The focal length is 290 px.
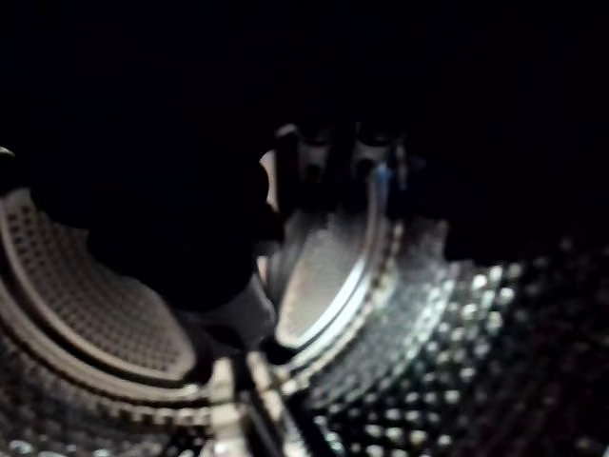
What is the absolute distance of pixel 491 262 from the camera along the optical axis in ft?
0.28

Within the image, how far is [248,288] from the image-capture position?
6.9 centimetres

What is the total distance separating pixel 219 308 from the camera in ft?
0.22

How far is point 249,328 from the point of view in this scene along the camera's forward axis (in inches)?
3.18

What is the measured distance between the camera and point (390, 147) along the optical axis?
0.288 ft

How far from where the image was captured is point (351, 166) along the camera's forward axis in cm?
12.0

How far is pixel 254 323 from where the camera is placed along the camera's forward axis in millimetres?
80
